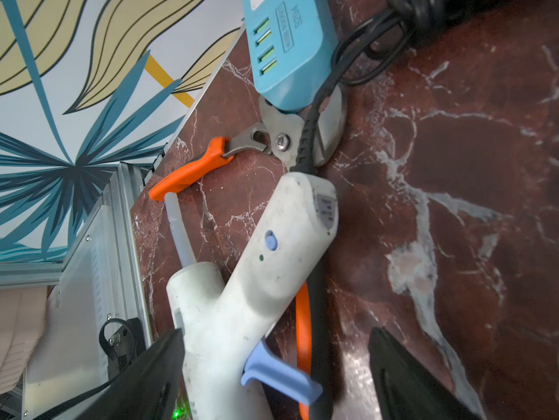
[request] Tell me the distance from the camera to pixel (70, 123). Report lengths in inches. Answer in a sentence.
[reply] The image puts pixel (70, 123) at a depth of 10.9 in.
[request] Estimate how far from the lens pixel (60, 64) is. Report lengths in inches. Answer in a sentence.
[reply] Pixel (60, 64) appears at a camera distance of 9.1 in.
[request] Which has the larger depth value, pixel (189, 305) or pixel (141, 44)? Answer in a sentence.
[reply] Of pixel (189, 305) and pixel (141, 44), the one sitting further away is pixel (141, 44).
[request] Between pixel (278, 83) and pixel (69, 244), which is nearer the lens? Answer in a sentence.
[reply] Checking pixel (69, 244) against pixel (278, 83), the one with less depth is pixel (278, 83).
